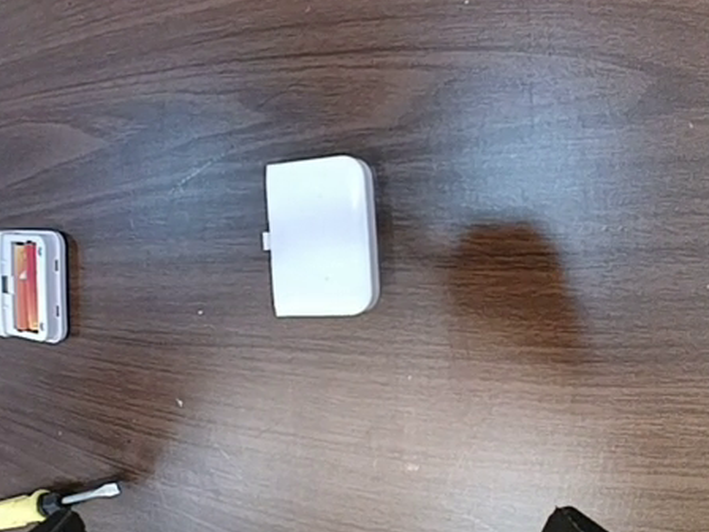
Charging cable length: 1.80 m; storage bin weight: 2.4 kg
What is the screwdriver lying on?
The screwdriver is lying on the brown surface with a wood-grain pattern.
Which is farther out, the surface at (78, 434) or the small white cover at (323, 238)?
the surface at (78, 434)
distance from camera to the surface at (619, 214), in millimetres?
162 millimeters
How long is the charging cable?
1.80 m.
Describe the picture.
A white plastic cover sits on a dark wood-grain surface, with an open white device holding batteries at the left edge and a yellow-handled screwdriver at the lower left.
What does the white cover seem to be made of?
Smooth white plastic.
